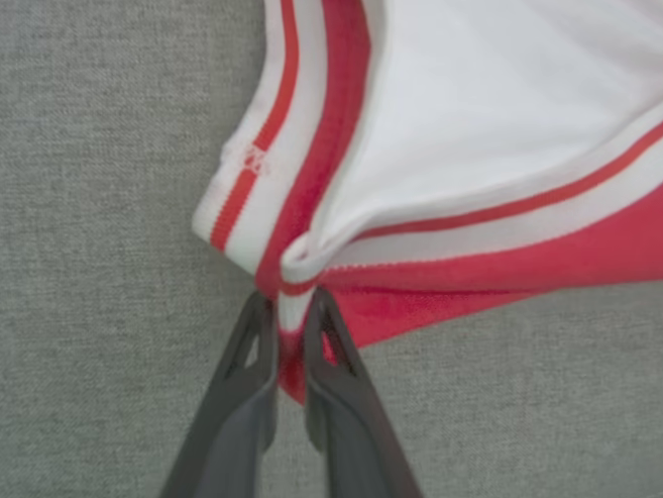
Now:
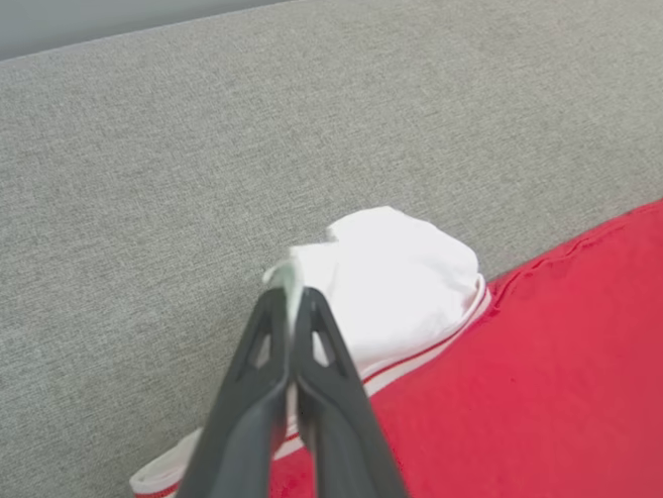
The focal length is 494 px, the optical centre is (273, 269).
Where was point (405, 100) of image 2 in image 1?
out of view
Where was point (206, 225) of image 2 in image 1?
out of view
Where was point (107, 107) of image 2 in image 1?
out of view
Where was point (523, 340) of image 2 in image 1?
out of view
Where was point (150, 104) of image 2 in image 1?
out of view
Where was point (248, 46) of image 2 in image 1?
out of view
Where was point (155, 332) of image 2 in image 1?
out of view
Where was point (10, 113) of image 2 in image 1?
out of view
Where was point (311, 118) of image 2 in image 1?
out of view
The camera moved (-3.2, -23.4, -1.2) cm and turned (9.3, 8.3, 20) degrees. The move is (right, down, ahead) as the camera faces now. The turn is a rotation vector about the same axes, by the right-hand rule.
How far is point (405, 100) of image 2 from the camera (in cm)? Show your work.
Match in image 1: out of view, so can't triangulate
Estimated depth ≈ 29.3 cm
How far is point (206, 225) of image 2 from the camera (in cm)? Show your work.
Match in image 1: out of view, so can't triangulate
Estimated depth ≈ 23.3 cm
